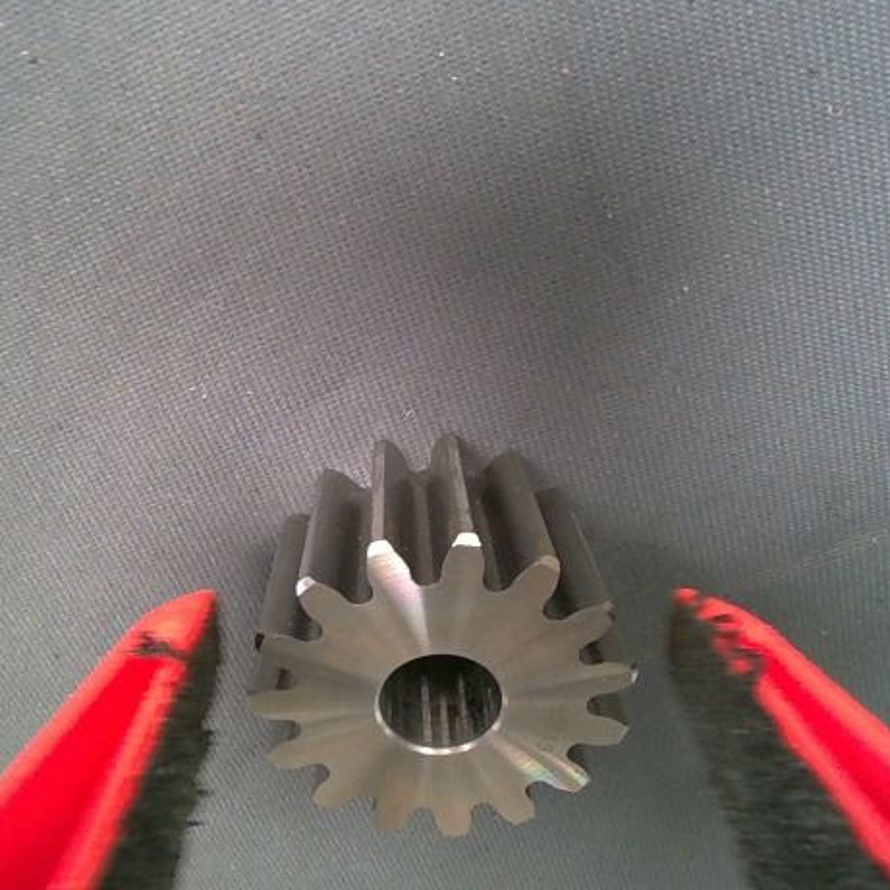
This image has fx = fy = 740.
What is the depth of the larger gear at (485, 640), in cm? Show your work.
Physical size ≈ 4.1 cm
Opposite edges: (265, 611), (611, 658)
Size in the image = √((611 − 265)² + (658 − 611)²) = 349 px
Distance from the camera = focal length × physical size ÷ size in the image = 740 × 4.1 ÷ 349 = 8.7 cm
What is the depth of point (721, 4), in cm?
8.8
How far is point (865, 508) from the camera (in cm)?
11.4
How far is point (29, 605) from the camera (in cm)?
12.2
